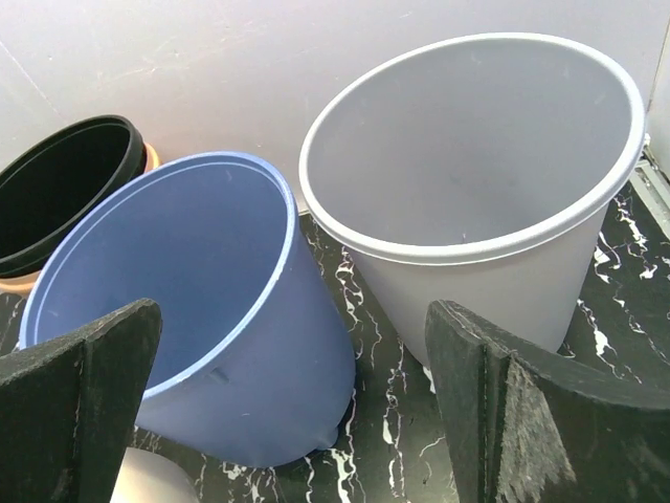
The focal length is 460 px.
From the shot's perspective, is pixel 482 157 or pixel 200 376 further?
pixel 482 157

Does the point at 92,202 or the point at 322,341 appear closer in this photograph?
the point at 322,341

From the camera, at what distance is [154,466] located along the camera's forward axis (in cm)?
36.7

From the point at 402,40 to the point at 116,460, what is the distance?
0.571 m

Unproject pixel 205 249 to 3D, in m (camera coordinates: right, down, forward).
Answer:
(-0.144, -0.002, 0.499)

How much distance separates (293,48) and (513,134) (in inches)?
11.59

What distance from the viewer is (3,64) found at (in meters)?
0.576

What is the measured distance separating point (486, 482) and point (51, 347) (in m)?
0.100

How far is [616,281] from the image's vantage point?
0.515 meters

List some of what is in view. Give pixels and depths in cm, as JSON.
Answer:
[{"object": "grey bucket", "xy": [478, 272], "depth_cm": 29.0}]

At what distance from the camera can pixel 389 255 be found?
29.2 centimetres

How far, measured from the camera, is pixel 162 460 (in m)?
0.384

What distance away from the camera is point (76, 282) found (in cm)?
41.2

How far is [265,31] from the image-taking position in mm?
558

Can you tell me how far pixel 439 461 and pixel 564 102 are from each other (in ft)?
1.162

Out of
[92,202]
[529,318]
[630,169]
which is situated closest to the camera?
[630,169]

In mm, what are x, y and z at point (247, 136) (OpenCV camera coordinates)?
(-129, -169, 666)

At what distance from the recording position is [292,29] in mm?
557
